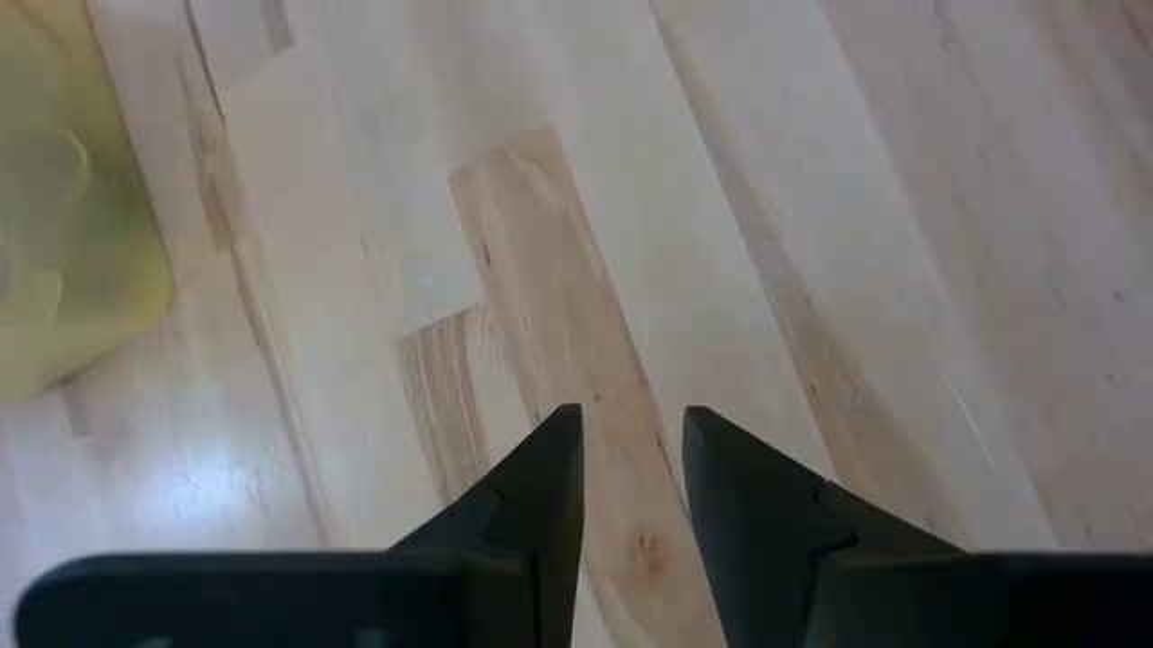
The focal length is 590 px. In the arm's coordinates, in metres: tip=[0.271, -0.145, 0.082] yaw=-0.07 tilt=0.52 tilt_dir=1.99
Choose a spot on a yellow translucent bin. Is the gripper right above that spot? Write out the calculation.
Yellow translucent bin: pixel (85, 278)
Going straight down, the gripper lands at: (679, 415)
Gap right in the image ≈ -0.212 m
Gap up in the image ≈ 0.049 m
Image right, in the arm's axes = (cos(yaw), sin(yaw)) = (cos(-0.07), sin(-0.07)) = (0.998, -0.070)
Image up, in the arm's axes = (-sin(yaw), cos(yaw)) = (0.070, 0.998)
Move = gap right × image right + gap up × image up = -0.212 × (0.998, -0.070) + 0.049 × (0.070, 0.998) = (-0.208, 0.064) m
Goal = tip + move = (0.271, -0.145) + (-0.208, 0.064) = (0.063, -0.081) m
Length of the move = √((-0.208)² + 0.064²) = 0.218 m
Lined up (within 0.02 m)? 0.218 ≥ 0.02, so no
